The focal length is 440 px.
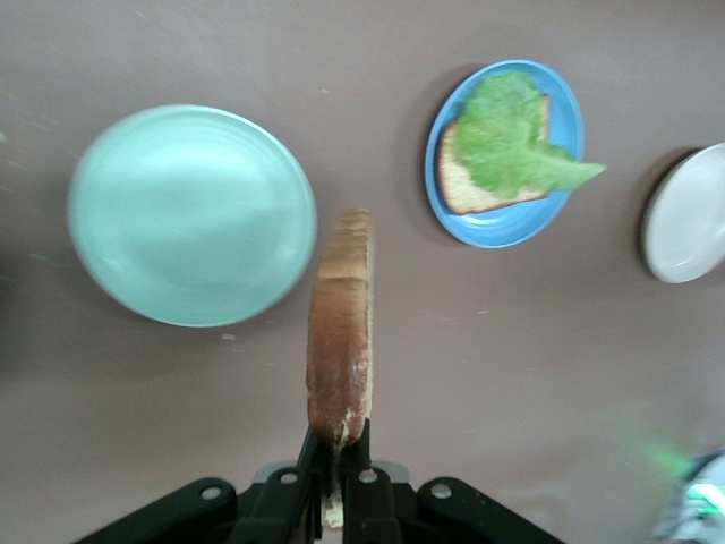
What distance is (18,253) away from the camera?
369mm

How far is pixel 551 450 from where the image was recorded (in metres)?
0.721

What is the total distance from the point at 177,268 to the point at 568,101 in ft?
1.477

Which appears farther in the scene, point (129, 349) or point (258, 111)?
point (129, 349)

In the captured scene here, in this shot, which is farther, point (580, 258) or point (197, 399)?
point (580, 258)

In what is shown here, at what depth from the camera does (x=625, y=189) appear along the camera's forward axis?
0.583m

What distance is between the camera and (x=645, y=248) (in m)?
0.633

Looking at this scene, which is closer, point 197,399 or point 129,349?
point 129,349

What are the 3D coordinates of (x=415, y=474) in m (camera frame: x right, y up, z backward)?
(0.070, -0.284, -0.629)

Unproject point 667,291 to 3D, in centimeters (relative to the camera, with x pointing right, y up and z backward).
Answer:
(47.6, -2.4, -68.8)

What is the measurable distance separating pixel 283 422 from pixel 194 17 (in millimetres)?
420

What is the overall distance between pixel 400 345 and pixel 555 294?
236mm

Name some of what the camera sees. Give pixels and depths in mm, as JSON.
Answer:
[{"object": "crinkled green lettuce leaf", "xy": [515, 146], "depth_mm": 448}, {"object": "cream-white plate", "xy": [688, 214], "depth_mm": 634}]

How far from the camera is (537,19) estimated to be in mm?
460

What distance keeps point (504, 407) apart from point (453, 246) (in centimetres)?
28.0

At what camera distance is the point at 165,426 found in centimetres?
46.9

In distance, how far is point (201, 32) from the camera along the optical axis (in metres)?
0.360

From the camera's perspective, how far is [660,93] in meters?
0.548
